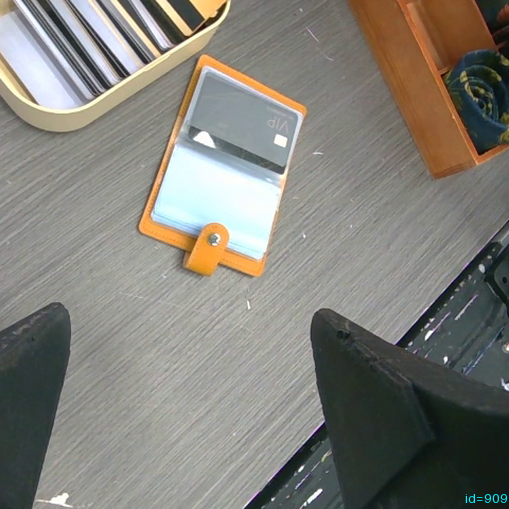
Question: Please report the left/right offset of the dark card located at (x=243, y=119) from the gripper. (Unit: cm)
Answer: 4.0 centimetres right

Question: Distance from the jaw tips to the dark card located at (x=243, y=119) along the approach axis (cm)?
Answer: 23.7 centimetres

